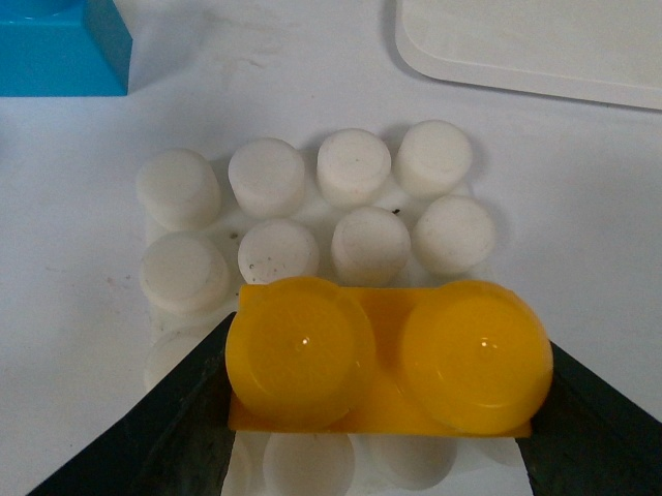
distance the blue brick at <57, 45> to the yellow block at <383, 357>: 15.6 centimetres
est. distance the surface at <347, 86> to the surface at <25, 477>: 18.8 centimetres
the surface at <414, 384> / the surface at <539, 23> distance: 18.6 centimetres
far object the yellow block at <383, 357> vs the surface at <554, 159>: the surface at <554, 159>
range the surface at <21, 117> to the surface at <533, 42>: 21.8 centimetres
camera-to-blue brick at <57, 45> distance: 14.5 centimetres
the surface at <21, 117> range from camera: 16.6 centimetres
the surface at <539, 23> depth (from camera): 18.3 centimetres
